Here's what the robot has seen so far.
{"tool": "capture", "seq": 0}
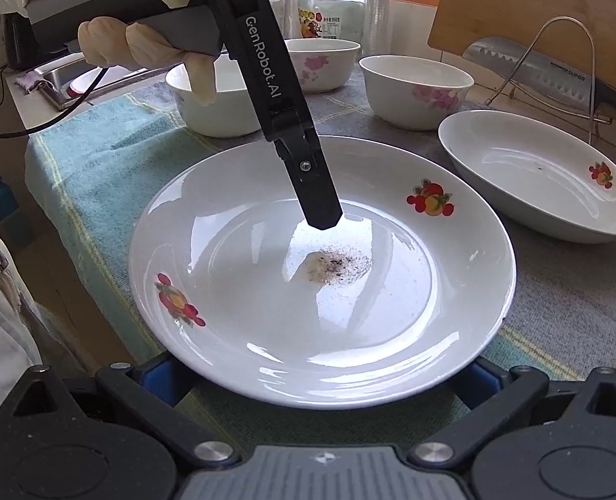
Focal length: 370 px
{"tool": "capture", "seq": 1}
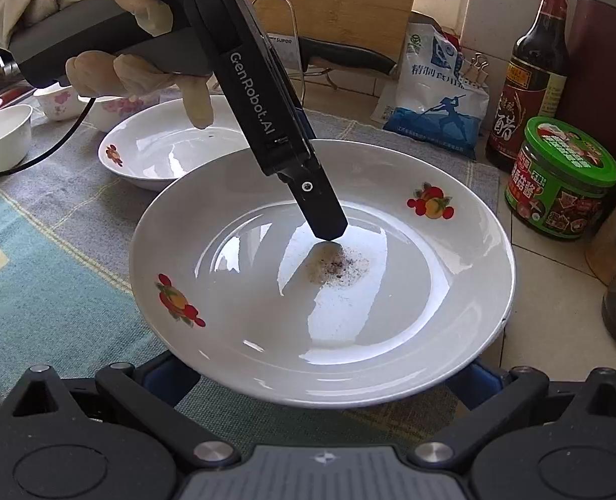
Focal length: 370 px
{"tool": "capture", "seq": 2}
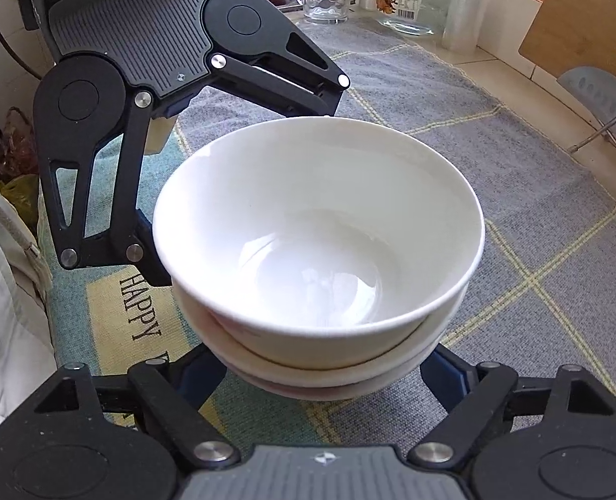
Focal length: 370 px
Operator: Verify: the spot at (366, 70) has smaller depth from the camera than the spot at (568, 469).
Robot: no
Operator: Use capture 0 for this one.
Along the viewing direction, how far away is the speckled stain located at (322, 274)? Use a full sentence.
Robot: The distance between the camera and the speckled stain located at (322, 274) comes out to 16.8 cm.
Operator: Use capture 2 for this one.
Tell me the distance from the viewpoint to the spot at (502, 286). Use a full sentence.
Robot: Looking through the camera, the spot at (502, 286) is about 20.7 cm away.
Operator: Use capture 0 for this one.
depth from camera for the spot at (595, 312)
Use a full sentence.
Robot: From where the picture was taken, the spot at (595, 312) is about 16.7 cm away.
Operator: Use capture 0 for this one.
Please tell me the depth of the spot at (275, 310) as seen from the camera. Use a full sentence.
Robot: The distance between the lens and the spot at (275, 310) is 15.6 cm.
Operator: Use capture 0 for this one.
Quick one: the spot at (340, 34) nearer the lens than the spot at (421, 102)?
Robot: no
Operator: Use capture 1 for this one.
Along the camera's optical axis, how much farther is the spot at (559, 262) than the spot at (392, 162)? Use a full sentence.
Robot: The range offset of the spot at (559, 262) beyond the spot at (392, 162) is 6.6 cm.
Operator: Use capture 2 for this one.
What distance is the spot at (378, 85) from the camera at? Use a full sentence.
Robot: The spot at (378, 85) lies at roughly 33.7 cm from the camera.
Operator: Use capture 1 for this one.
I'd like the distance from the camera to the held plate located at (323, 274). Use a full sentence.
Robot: The held plate located at (323, 274) lies at roughly 17.4 cm from the camera.
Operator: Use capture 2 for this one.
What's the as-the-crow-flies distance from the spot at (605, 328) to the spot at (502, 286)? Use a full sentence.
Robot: Going straight from the spot at (605, 328) to the spot at (502, 286) covers 8.5 cm.
